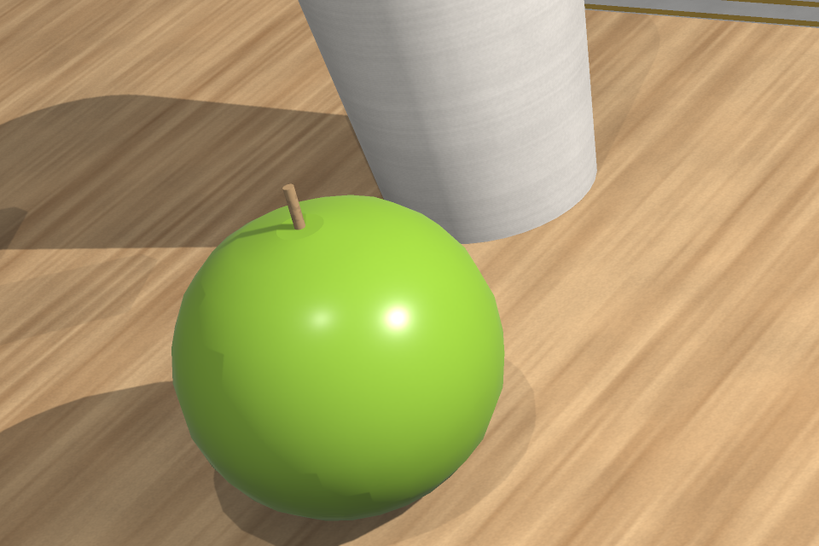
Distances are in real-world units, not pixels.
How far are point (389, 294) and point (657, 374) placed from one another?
88 mm

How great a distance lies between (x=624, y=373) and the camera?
1.842 ft

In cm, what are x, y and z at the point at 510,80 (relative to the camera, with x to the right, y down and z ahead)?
(2.6, -4.9, 60.2)

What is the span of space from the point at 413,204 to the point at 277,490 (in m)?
0.140

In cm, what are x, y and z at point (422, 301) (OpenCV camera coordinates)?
(0.3, 0.6, 50.1)

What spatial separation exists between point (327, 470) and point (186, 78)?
0.290 m

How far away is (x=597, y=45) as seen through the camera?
71.6 centimetres

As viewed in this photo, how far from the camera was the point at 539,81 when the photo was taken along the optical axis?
607mm

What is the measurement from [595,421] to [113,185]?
219 mm

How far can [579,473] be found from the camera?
20.92 inches

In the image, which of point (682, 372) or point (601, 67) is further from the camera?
point (601, 67)

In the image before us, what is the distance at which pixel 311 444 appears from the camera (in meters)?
0.498

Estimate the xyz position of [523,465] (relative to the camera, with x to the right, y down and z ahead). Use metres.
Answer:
(0.026, 0.044, 0.539)

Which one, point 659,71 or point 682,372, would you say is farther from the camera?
point 659,71

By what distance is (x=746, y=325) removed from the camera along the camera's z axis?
1.859 feet

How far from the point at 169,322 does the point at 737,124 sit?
166 mm

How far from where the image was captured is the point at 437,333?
50.2 cm

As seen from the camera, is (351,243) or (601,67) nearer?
(351,243)

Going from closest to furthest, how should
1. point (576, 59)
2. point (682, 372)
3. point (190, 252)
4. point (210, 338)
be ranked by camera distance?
point (210, 338) < point (682, 372) < point (576, 59) < point (190, 252)

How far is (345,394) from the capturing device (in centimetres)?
49.4

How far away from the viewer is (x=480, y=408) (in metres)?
0.515

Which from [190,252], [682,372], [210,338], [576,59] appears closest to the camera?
[210,338]

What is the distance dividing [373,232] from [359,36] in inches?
3.99
